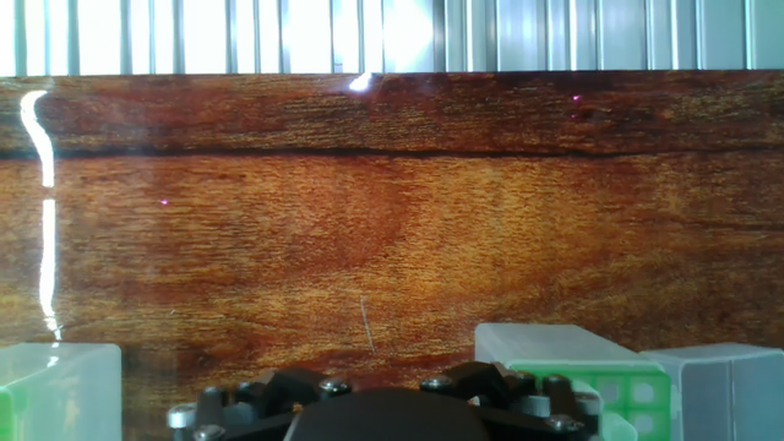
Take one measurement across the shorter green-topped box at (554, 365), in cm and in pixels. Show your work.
True span ≈ 14.1 cm
Opposite edges: (477, 329), (669, 419)
Span in the image = sqrt((669 - 477)^2 + (419 - 329)^2) = 212 px
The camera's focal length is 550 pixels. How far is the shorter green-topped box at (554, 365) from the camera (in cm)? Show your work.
Distance = focal length * true span / span in the image = 550 * 14.1 / 212 = 36.6 cm
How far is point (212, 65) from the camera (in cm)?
42.3
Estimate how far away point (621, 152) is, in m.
0.428
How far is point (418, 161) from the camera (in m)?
0.425
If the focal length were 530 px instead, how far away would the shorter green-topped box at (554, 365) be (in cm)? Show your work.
Distance = focal length * true span / span in the image = 530 * 14.1 / 212 = 35.2 cm
